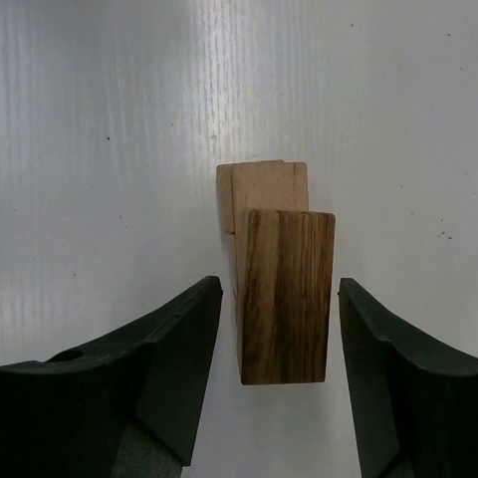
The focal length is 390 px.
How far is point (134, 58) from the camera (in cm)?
18.3
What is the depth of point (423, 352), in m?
0.078
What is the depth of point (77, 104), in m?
0.180
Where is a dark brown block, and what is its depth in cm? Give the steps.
Position in the image: (286, 288)
Edge pixels: (280, 382), (289, 211)
Apparent size = √((289 − 280)² + (382 − 211)²) = 171 px
Real size ≈ 5.8 cm
Distance = focal length × real size / apparent size = 390 × 5.8 / 171 = 13.2 cm
